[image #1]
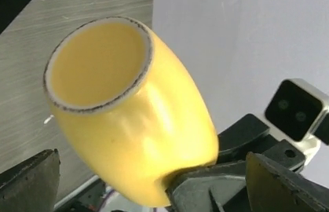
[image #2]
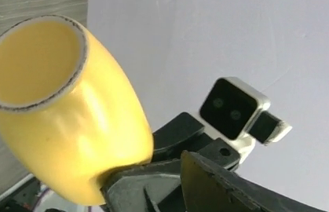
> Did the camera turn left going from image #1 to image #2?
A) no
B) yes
A)
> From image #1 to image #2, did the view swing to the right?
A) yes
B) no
A)
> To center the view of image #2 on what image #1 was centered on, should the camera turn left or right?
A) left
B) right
A)
